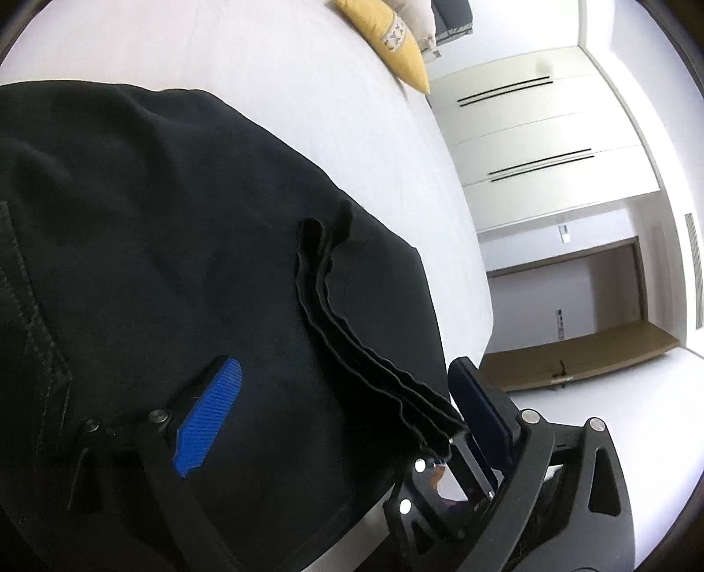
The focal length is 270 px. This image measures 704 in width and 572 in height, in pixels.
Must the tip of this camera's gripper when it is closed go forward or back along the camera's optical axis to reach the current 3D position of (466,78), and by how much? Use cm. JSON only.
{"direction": "forward", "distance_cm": 189.5}

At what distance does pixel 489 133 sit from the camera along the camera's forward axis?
2.100m

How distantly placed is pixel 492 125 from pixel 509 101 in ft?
1.210

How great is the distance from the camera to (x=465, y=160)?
89.57 inches

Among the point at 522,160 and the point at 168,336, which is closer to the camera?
the point at 168,336

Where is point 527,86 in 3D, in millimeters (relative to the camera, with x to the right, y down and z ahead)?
(1802, -2048, 1748)

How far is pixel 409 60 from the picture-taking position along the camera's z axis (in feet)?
1.806

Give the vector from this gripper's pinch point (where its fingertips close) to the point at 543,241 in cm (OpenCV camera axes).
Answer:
(171.8, -44.4, 182.9)

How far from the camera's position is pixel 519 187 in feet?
6.692

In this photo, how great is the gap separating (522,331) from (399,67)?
229.9 cm

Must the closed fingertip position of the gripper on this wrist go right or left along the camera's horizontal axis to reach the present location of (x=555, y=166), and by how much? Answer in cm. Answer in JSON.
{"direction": "right", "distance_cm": 189.5}

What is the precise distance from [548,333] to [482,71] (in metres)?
2.690

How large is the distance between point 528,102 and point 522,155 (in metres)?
0.636

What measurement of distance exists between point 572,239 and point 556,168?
67.6 cm

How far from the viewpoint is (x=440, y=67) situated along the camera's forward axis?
191.1 centimetres

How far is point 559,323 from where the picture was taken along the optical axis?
6.236 feet

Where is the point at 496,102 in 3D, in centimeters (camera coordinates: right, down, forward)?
(146.7, -184.6, 197.0)

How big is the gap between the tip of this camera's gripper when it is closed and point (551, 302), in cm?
253.4

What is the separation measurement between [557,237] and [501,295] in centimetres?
76.3

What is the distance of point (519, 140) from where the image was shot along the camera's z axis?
77.17 inches

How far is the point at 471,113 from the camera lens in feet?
6.996

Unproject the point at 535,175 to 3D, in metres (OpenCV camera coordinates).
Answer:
(1.706, -1.029, 1.939)

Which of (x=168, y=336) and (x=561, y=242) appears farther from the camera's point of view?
(x=561, y=242)

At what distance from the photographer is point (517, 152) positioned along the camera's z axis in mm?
1999
